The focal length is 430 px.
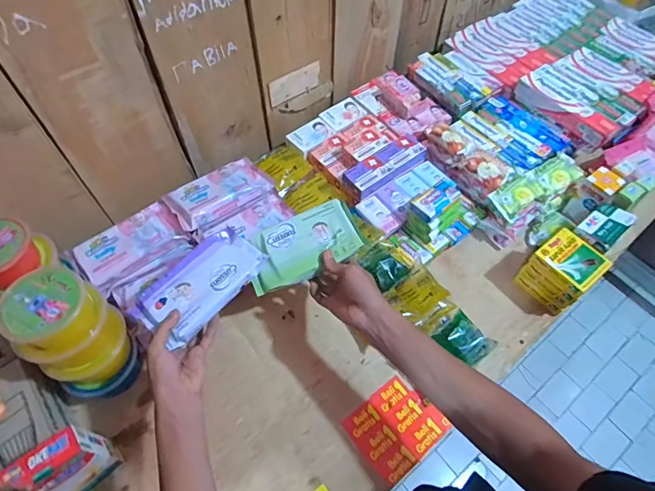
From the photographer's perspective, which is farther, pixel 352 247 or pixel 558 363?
pixel 558 363

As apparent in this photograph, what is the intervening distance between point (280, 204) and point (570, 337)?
1.310 meters

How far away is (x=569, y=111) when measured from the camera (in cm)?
89.9

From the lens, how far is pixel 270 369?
0.706 m

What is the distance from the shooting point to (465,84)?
963 mm

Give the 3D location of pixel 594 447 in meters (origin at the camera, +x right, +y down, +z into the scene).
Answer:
(0.881, 0.667, 1.405)

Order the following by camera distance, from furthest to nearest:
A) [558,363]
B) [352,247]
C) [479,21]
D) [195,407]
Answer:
[558,363]
[479,21]
[352,247]
[195,407]

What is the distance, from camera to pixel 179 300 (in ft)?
1.933

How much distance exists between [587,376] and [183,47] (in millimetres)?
1611

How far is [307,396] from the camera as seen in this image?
681 millimetres

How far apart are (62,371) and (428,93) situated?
2.874 ft

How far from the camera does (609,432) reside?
4.676 ft

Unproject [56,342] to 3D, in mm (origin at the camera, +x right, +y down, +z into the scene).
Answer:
(-341, 122, 535)

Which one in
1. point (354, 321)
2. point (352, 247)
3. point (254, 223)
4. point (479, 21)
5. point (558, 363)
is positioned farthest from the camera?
point (558, 363)

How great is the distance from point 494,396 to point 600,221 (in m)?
0.443

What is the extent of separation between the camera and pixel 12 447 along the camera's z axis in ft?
1.809

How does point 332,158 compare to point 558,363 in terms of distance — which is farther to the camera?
point 558,363

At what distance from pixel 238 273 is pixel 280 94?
0.449 m

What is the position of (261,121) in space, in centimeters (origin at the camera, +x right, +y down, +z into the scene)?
(-14.2, -26.6, 91.6)

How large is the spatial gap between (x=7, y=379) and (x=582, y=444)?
159.4 centimetres

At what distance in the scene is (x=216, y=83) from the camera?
79.3 cm

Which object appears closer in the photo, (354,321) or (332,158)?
(354,321)

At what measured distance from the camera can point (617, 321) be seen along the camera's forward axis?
64.35 inches
